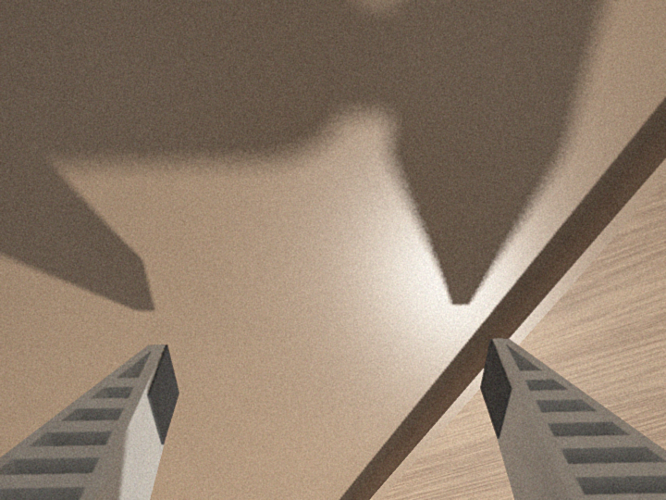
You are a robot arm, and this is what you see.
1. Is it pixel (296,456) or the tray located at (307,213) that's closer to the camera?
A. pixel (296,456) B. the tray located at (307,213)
B
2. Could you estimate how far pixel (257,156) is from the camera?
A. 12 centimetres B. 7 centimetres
A
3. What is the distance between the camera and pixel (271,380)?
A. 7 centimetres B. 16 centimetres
B
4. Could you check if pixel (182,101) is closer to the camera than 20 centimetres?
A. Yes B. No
A
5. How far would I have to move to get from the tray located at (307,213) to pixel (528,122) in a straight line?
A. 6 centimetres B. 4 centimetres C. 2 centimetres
A
